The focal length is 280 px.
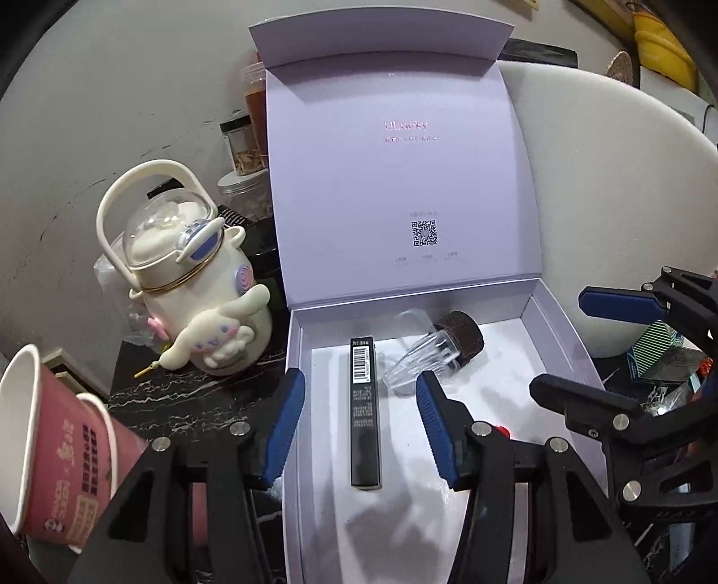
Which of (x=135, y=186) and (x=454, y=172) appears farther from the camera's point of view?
(x=135, y=186)

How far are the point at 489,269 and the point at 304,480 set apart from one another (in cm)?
21.2

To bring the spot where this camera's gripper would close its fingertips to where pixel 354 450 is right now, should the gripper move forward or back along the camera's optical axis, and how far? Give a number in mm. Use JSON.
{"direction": "forward", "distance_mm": 32}

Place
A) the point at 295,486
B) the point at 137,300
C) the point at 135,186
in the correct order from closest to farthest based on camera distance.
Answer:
the point at 295,486 → the point at 137,300 → the point at 135,186

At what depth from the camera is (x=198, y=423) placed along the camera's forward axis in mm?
208

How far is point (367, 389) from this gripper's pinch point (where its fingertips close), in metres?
0.067

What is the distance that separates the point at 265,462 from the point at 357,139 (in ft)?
0.695

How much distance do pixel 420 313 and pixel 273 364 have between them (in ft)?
0.469

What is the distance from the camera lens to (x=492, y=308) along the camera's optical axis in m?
0.233

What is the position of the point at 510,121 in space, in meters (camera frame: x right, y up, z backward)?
(0.139, 0.165, -0.181)

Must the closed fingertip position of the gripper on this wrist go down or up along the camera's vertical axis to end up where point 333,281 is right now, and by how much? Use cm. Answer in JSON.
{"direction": "up", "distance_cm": 5.2}

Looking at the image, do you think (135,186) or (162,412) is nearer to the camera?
(162,412)

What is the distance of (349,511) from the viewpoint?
15.3 centimetres

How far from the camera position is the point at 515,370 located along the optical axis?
0.696 ft

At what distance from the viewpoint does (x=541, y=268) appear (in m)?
0.208

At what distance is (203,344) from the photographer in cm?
17.0

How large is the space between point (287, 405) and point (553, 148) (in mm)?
264

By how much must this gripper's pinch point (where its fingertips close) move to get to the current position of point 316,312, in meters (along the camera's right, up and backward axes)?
(-0.032, 0.028, -0.085)

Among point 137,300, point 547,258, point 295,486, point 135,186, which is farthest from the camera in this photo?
point 135,186

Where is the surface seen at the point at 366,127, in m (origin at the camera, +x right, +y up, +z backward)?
(0.007, 0.138, -0.185)

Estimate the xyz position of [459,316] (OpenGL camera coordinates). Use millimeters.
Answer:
(82, -10, -211)

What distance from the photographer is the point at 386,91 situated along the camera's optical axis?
0.178 meters

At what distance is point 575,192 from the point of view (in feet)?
0.521

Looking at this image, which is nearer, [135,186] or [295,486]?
[295,486]

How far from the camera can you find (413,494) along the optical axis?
6.22 inches

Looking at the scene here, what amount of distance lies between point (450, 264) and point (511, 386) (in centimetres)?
11.8

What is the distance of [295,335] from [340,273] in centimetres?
5.9
